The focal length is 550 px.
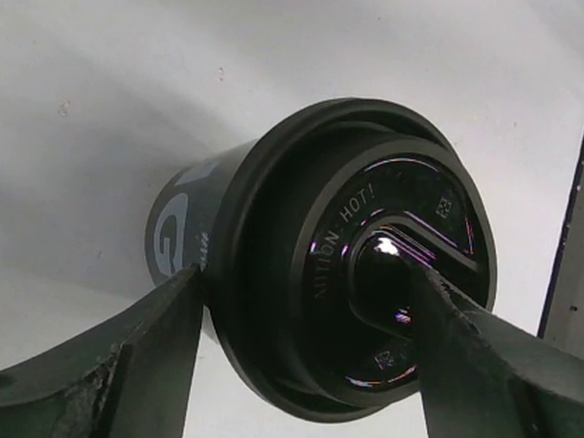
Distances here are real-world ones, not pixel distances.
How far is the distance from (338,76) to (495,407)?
21.2 cm

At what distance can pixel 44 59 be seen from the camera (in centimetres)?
19.1

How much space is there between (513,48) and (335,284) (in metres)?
0.29

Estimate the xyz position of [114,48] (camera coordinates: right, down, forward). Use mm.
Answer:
(-66, -64, 205)

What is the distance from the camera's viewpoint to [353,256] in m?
0.13

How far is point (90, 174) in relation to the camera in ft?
0.66

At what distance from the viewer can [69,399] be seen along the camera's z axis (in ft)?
0.23

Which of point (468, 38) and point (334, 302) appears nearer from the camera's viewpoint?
point (334, 302)

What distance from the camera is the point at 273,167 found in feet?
0.42

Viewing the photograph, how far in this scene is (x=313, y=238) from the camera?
0.405ft

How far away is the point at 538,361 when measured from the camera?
82mm

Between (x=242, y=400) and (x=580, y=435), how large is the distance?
0.659 feet

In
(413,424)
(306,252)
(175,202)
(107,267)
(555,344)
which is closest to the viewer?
(306,252)

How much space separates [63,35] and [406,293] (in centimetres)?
14.9

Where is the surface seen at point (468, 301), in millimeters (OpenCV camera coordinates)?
(38, 18, 116)

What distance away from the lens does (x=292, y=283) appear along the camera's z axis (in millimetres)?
120

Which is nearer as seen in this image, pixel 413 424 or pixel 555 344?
pixel 413 424

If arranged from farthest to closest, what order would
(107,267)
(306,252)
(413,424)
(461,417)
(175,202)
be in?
(413,424), (107,267), (175,202), (306,252), (461,417)

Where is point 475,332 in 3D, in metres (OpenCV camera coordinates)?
(0.033, 0.020, 0.097)

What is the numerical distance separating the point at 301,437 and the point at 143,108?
16.6 cm

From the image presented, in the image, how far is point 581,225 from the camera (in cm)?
40.6

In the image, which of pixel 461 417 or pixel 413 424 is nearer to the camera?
pixel 461 417

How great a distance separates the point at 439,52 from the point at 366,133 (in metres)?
0.20
